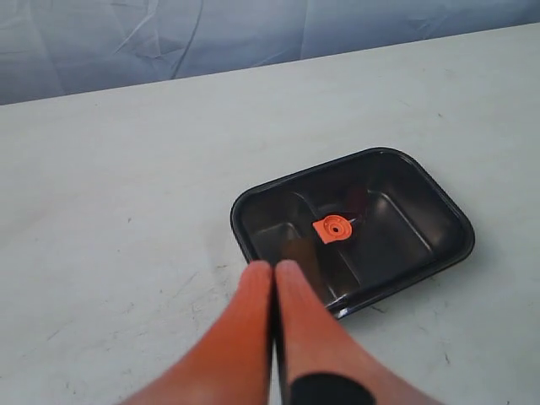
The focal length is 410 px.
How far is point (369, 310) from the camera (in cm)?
42.3
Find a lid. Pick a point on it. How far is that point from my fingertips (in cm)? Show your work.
Where the fingertips would meet: pixel (274, 294), depth ≈ 12.0 cm
Lid: pixel (405, 229), depth ≈ 48.1 cm
Ahead = object depth - fingertip depth = 48.1 - 12.0 = 36.1 cm
Right of the fingertips ≈ 15.6 cm
Down from the fingertips ≈ 2.1 cm
Total distance = √(ahead² + right² + down²) = √(36.1² + 15.6² + 2.1²) = 39.4 cm
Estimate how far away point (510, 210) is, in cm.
51.8
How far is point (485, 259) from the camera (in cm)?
47.1
